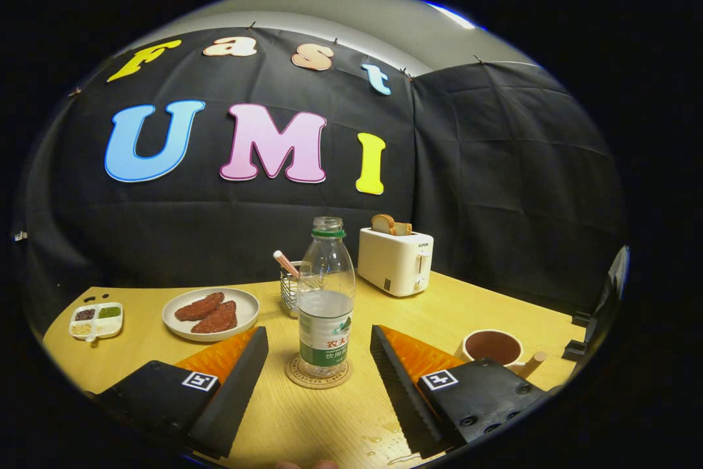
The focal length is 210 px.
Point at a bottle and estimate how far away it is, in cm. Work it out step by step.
Location: (328, 275)
Edges: (297, 297), (354, 297)
Size in the image = 354 - 297 = 57 px
Actual size ~ 5.6 cm
Depth = focal length * actual size / size in the image = 210 * 5.6 / 57 = 20.6 cm
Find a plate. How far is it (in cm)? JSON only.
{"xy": [247, 303], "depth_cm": 42.5}
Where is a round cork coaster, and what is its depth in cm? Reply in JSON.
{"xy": [314, 383], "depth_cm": 20.9}
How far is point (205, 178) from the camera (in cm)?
48.8
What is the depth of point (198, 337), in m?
0.262
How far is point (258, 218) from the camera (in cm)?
58.7
